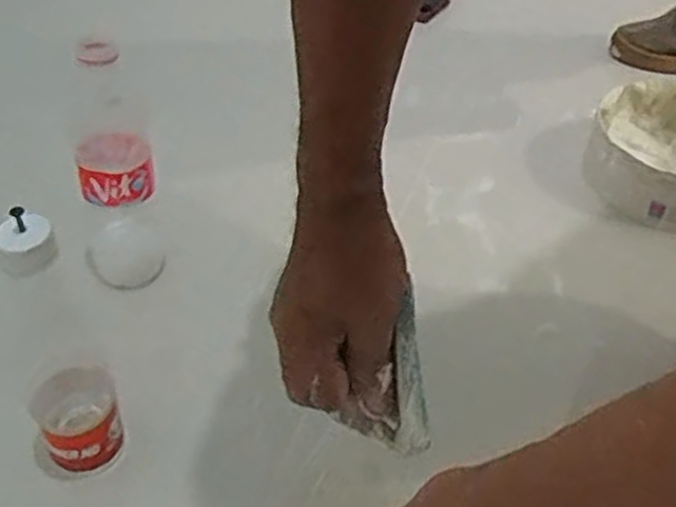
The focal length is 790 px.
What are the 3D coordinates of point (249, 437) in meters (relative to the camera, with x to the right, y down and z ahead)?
(-0.066, 0.135, 0.594)

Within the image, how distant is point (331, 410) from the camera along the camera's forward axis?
1.556 ft

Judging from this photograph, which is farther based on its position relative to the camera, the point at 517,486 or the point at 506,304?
the point at 506,304

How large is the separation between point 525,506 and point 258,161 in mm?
539

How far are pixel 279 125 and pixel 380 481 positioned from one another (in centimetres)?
37.3

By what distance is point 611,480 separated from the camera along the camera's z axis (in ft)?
0.945

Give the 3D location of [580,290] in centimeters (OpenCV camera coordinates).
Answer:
(21.1, 3.1, 71.1)

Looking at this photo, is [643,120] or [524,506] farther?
[643,120]

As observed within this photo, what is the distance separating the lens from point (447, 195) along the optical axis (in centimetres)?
80.4

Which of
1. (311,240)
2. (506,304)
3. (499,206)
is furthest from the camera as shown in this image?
(499,206)

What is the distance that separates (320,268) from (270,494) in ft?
0.656

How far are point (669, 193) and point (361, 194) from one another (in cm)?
40.6

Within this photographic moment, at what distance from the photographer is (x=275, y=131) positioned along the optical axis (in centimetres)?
79.5

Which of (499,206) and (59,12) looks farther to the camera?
(499,206)

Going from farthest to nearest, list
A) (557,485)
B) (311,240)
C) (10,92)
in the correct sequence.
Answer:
(10,92) > (311,240) > (557,485)

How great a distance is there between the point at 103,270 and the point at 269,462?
226 millimetres

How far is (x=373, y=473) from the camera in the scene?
58.6cm

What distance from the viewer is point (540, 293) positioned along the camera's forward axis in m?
0.709

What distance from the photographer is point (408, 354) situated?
0.473m

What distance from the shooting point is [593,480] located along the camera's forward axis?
0.290 m

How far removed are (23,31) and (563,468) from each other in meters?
0.443

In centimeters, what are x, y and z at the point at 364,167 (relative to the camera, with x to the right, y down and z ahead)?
(1.5, -5.1, 45.8)

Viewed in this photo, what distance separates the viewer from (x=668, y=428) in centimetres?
28.4
